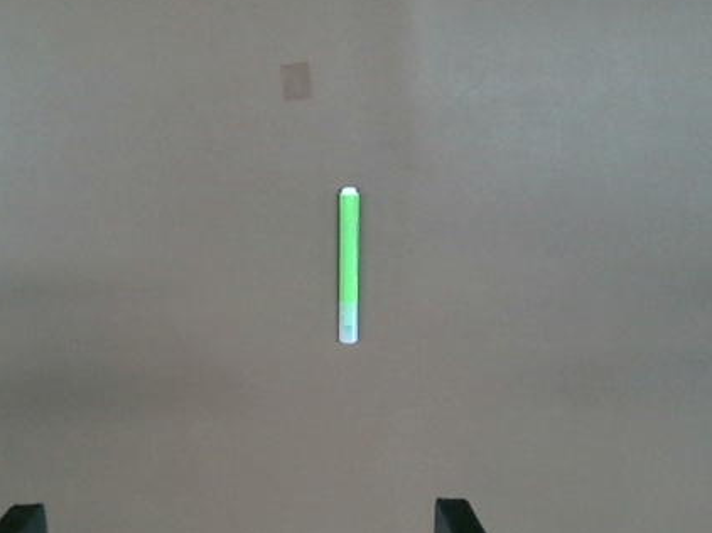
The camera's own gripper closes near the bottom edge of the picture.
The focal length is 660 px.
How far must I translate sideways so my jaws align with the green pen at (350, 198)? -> 0.064 metres right
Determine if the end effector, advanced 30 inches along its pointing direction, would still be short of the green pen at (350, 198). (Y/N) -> N
